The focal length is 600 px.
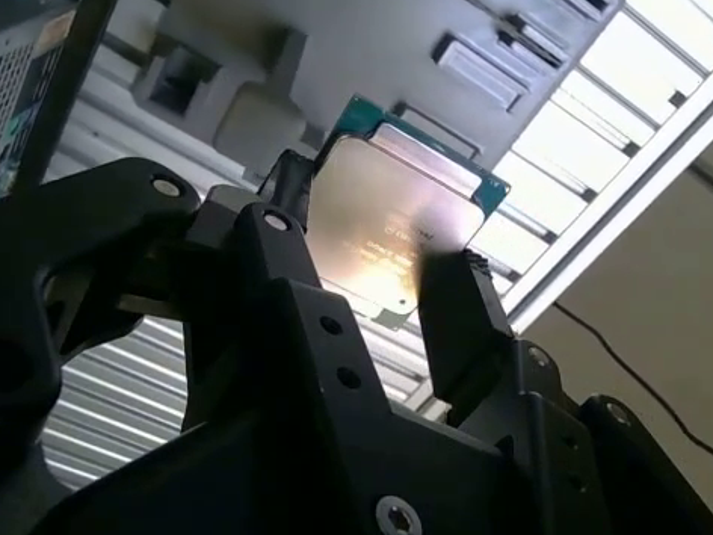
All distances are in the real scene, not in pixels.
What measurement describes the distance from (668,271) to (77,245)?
4.910ft

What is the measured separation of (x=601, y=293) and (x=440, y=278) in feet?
4.50

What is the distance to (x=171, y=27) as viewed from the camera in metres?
0.34

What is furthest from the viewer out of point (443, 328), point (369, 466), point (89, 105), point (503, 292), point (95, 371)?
point (95, 371)

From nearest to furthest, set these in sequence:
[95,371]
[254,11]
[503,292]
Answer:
[254,11], [503,292], [95,371]

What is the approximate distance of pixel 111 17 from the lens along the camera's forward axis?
1.072 feet

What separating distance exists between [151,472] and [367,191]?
0.09 metres

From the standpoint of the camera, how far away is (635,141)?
38.6cm

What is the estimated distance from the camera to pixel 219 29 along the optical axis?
336 mm

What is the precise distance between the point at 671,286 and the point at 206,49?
1352mm

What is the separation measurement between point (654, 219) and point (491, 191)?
1312mm

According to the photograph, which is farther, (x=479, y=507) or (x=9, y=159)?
(x=9, y=159)

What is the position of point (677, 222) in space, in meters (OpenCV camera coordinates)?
(0.705, -0.098, 1.298)

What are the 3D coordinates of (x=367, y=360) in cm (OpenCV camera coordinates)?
(0.2, 1.3, 8.4)

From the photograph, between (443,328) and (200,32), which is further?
(200,32)

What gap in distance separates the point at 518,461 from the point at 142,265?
6.7 cm

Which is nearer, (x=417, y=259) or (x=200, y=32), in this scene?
(x=417, y=259)

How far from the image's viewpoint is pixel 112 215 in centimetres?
9.3

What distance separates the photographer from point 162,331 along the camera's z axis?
464mm

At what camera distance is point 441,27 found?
338 millimetres

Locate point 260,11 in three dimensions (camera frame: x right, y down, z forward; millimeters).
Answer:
(-54, -144, 332)

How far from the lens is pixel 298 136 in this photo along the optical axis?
0.23 meters

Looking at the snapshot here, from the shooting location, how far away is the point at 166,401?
506mm
